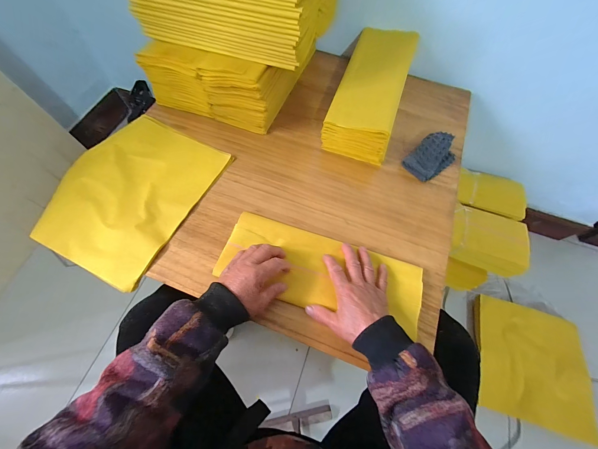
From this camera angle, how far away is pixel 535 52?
2.929ft

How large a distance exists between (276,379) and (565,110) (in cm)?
126.7

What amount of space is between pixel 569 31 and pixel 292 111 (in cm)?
97.8

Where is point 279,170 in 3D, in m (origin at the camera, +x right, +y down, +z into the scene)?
(-0.040, -0.108, 0.509)

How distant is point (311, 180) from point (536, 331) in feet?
2.726

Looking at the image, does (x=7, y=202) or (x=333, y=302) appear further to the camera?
(x=7, y=202)

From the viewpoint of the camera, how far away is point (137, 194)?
0.462 metres

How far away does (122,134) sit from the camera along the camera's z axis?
1.694ft

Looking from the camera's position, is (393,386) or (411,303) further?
(411,303)

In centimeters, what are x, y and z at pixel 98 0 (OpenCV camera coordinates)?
(-70.1, -78.1, 88.6)

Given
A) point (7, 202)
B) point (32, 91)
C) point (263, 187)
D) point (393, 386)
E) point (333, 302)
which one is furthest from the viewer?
point (32, 91)

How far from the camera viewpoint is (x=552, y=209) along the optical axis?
88.2cm

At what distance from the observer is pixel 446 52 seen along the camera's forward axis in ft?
3.441

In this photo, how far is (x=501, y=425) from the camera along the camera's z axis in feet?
2.349

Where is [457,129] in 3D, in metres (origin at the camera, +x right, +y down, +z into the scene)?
(0.345, -0.207, 0.552)

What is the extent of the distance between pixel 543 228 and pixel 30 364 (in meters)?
1.704

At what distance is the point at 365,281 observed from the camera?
37.8 centimetres

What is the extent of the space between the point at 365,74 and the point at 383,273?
394 millimetres

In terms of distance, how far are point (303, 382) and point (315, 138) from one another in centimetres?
67.7

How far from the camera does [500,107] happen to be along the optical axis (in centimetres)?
99.9

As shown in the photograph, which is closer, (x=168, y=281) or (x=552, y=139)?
(x=168, y=281)

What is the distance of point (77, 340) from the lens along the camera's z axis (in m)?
0.770

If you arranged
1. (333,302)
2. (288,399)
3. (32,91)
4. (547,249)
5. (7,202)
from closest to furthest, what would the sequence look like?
(333,302)
(288,399)
(7,202)
(32,91)
(547,249)
